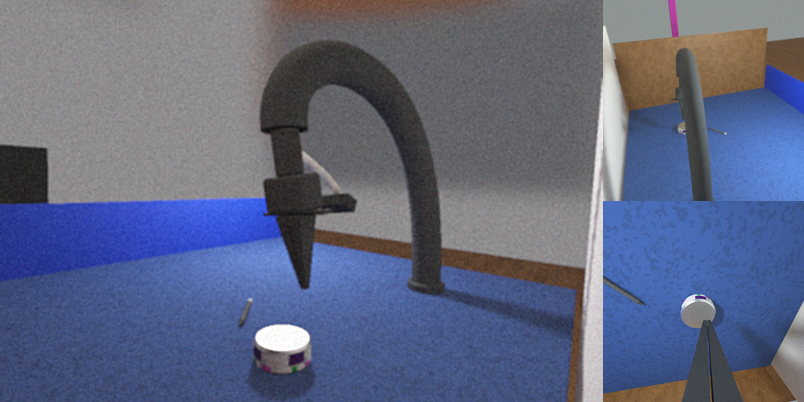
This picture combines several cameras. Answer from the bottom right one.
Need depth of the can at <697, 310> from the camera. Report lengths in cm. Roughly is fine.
21 cm
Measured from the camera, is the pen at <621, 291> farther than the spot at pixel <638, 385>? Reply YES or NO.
NO
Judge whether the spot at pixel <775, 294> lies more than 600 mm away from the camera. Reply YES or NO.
NO
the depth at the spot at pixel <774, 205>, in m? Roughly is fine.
0.17 m
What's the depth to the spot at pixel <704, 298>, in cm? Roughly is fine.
21 cm
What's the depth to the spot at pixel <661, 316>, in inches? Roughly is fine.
10 in
